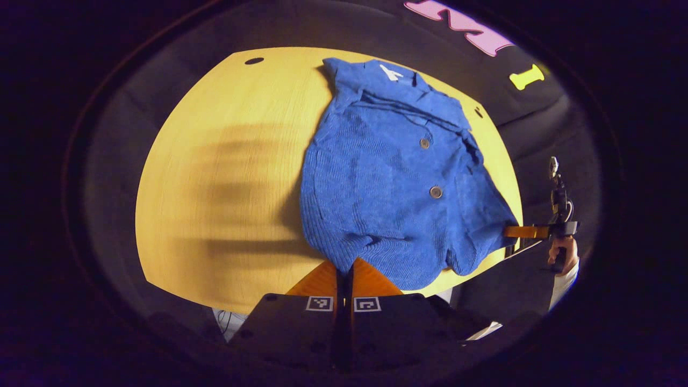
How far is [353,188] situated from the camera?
219 mm

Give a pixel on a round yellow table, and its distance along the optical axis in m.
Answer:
(226, 177), 0.187 m

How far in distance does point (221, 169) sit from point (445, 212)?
34.1 cm

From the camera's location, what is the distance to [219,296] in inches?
5.84

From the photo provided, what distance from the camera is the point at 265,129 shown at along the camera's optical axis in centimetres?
21.2

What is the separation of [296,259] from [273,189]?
0.331 feet

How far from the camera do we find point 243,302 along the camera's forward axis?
15.7cm

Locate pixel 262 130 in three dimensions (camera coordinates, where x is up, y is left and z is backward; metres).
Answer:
(0.109, 0.118, -0.210)

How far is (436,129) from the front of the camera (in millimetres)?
285

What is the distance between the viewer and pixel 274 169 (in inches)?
8.07

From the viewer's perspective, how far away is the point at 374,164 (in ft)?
0.781

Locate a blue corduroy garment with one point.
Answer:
(387, 177)

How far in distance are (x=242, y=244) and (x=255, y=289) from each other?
0.069m

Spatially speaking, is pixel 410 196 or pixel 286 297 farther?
pixel 410 196

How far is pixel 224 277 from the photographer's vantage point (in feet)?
0.521

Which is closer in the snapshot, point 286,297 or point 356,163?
point 286,297

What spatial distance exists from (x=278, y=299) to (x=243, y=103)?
31.1 cm

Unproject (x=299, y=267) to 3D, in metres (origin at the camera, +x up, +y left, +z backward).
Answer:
(-0.096, 0.055, -0.187)
